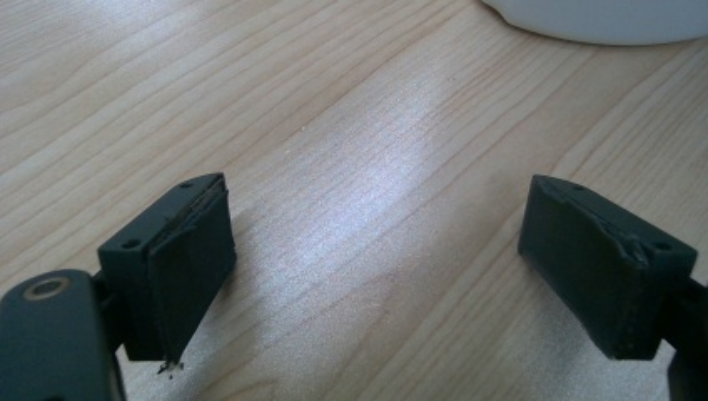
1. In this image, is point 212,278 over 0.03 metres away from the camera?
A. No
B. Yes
B. Yes
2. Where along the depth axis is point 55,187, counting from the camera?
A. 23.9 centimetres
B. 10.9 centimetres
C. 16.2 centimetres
B. 10.9 centimetres
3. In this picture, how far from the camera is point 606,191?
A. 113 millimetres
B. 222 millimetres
A. 113 millimetres
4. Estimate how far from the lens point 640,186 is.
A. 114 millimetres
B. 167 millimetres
A. 114 millimetres
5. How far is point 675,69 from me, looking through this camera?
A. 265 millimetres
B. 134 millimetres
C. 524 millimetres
B. 134 millimetres
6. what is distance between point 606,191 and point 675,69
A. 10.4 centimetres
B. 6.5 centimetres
B. 6.5 centimetres
